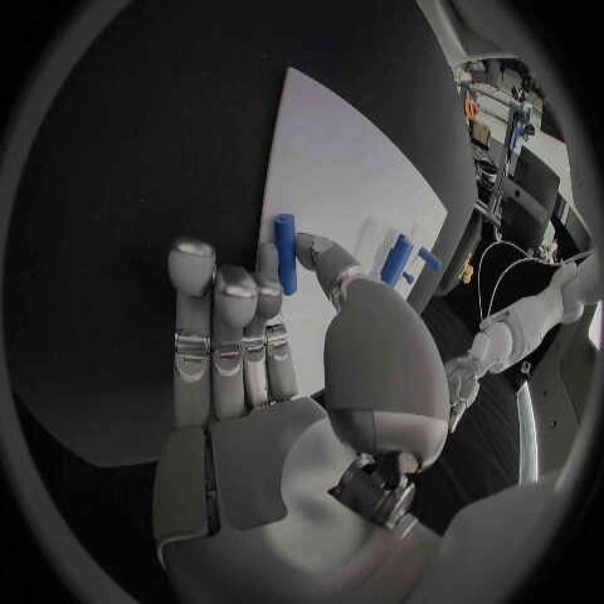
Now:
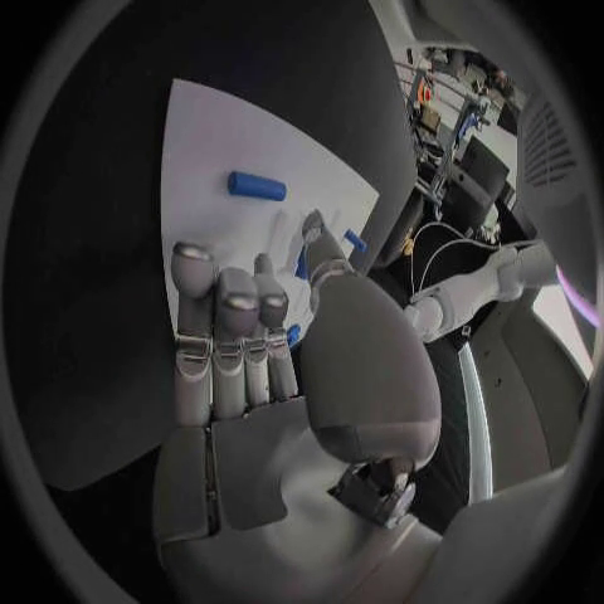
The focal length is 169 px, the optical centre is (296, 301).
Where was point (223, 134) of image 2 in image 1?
[324, 129]
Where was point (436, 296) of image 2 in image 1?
[505, 321]
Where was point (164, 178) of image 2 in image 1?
[267, 160]
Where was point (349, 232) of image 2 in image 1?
[423, 248]
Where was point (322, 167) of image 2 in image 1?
[403, 178]
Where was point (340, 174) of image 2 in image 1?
[417, 186]
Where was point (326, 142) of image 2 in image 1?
[406, 153]
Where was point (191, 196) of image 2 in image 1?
[292, 186]
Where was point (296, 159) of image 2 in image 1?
[383, 166]
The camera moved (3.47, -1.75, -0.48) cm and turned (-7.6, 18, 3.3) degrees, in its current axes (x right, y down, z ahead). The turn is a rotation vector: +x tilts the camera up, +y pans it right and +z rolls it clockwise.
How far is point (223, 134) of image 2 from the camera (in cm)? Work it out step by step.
In image 1: (324, 129)
Lens distortion: too large to triangulate
Depth by eye ≈ 8.6 cm
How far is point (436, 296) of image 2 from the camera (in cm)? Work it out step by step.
In image 1: (505, 321)
Lens distortion: too large to triangulate
Depth by eye ≈ 35.6 cm
